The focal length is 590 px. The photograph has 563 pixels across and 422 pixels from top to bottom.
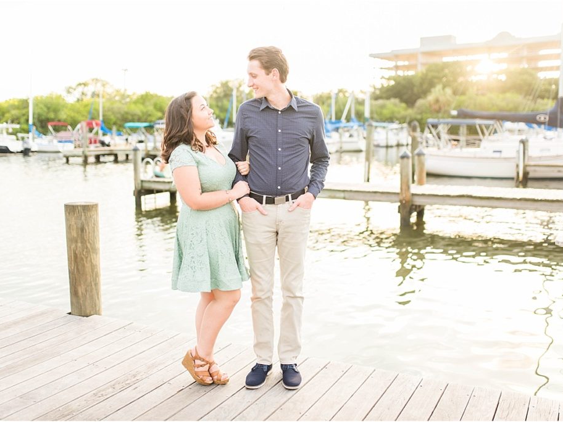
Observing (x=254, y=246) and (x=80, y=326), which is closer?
(x=254, y=246)

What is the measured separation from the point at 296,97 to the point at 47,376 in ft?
7.95

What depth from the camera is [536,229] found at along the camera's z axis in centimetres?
1255

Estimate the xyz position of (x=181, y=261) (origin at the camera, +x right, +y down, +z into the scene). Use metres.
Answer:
(-0.62, 0.31, 3.64)

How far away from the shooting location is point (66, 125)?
60.0 metres

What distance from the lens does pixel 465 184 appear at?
22042mm

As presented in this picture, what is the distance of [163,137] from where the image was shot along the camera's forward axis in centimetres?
344

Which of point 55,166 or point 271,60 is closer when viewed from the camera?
point 271,60

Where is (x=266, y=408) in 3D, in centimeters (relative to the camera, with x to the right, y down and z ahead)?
(-8, 113, 336)

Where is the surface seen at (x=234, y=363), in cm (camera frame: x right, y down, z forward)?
(-33, 105, 407)

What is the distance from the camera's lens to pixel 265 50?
3.41 m

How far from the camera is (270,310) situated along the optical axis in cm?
372

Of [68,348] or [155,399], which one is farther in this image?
[68,348]

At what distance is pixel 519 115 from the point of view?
854 inches

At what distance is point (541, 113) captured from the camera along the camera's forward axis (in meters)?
21.1

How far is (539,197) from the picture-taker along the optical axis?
1122 centimetres

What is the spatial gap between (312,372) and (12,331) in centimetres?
253

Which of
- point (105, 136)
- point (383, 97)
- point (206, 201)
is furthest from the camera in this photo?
point (383, 97)

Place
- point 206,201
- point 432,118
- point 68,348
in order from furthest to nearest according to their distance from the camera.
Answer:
point 432,118
point 68,348
point 206,201

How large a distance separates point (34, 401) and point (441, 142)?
24473 mm

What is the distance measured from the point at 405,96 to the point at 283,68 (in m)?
72.3

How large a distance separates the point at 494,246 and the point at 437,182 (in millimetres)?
12916

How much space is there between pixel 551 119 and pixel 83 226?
772 inches
